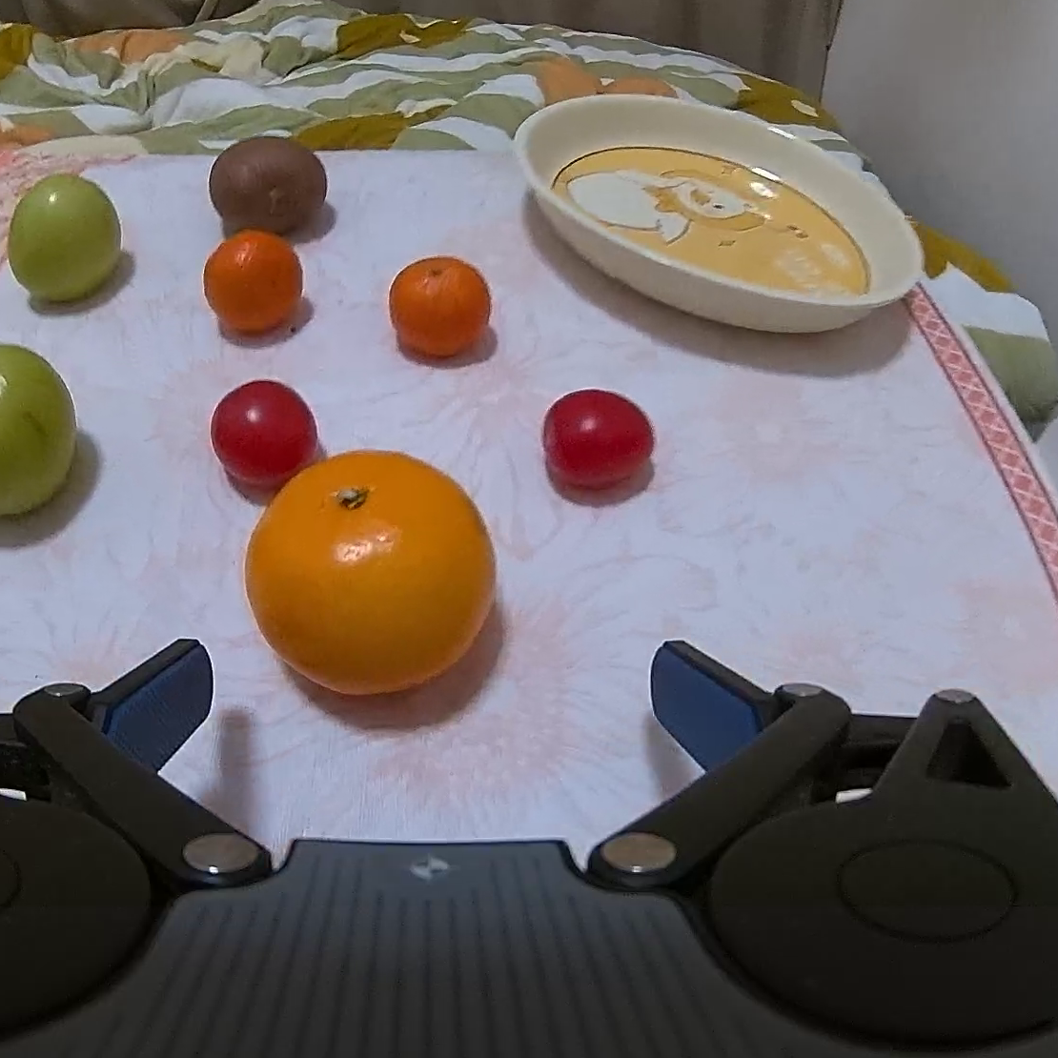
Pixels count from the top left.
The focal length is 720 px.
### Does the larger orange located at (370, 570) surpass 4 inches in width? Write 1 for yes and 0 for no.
0

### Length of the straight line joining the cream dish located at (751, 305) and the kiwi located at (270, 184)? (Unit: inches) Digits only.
7.9

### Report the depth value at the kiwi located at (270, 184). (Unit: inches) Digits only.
11.1

